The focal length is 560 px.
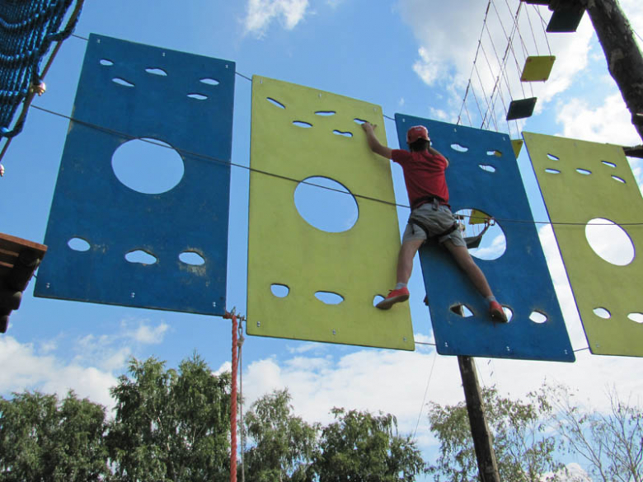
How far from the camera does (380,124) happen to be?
489 cm

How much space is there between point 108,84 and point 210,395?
45.7 feet

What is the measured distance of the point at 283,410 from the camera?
674 inches

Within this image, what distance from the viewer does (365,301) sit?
384 centimetres

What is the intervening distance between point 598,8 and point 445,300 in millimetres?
2400

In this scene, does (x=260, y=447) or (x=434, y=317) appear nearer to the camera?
(x=434, y=317)

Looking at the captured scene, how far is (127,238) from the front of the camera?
3.46 metres

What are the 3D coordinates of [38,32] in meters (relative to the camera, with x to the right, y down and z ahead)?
(-1.35, -0.99, 2.68)

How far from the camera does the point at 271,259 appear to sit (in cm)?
375

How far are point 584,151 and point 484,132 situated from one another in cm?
112

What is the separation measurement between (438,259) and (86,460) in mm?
14952

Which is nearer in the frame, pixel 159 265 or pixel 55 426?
pixel 159 265

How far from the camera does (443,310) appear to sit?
403 cm

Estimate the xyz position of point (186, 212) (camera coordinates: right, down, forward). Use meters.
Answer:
(-0.89, -0.18, 3.72)

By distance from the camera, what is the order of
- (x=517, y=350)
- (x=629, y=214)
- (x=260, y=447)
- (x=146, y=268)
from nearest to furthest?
(x=146, y=268) < (x=517, y=350) < (x=629, y=214) < (x=260, y=447)

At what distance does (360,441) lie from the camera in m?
17.2

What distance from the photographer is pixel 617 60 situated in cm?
391

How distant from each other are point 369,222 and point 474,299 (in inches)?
37.6

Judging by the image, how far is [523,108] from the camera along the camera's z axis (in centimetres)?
505

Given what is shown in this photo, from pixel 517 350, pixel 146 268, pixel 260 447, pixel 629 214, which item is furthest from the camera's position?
pixel 260 447

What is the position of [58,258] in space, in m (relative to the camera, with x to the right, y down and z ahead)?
(-1.50, 0.10, 3.23)

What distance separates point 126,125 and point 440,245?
8.05ft
